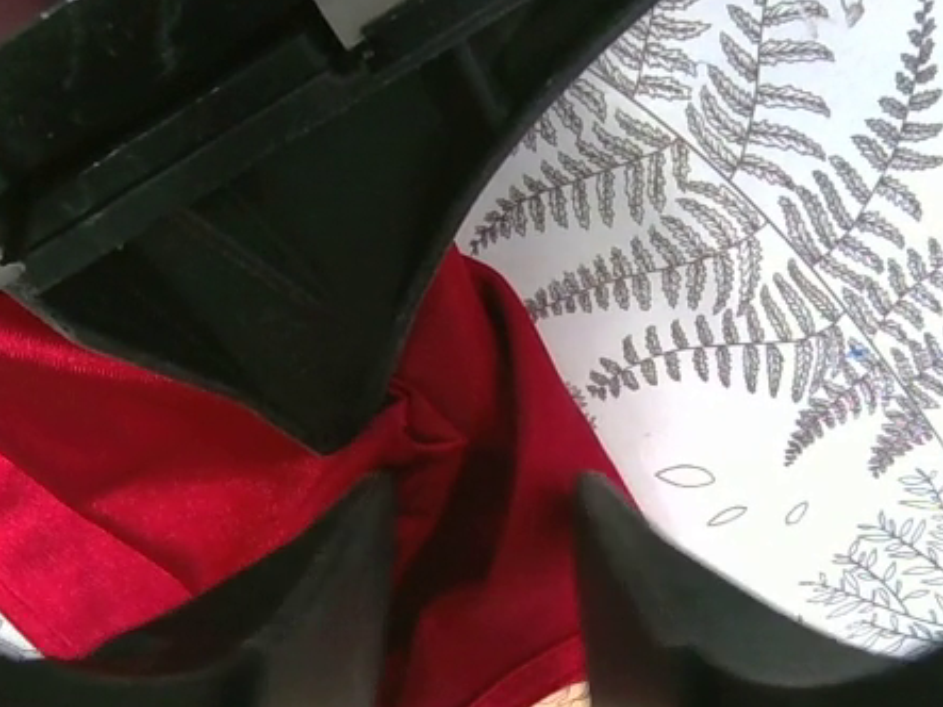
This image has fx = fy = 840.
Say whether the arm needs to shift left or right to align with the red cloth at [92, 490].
Left, judging by the image.
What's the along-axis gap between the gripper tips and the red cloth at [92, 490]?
The red cloth at [92, 490] is 1.0 centimetres ahead.
